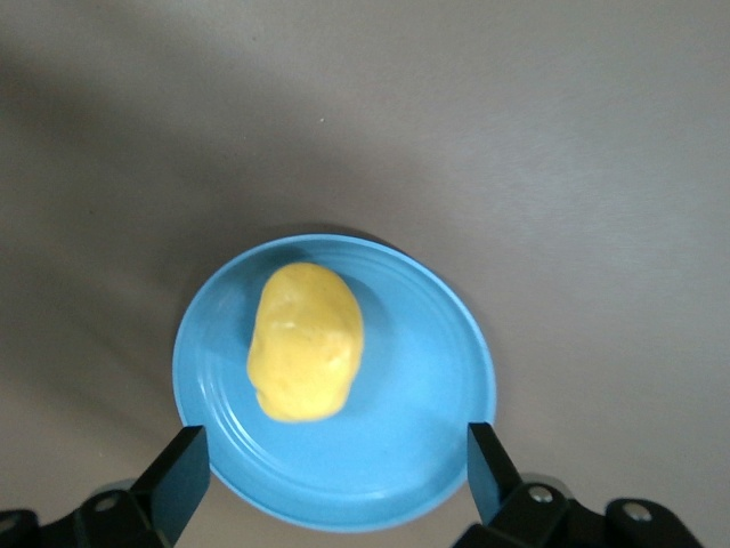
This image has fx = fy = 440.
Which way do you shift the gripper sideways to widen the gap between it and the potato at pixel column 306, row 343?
right
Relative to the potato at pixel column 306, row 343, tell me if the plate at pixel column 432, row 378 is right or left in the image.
right
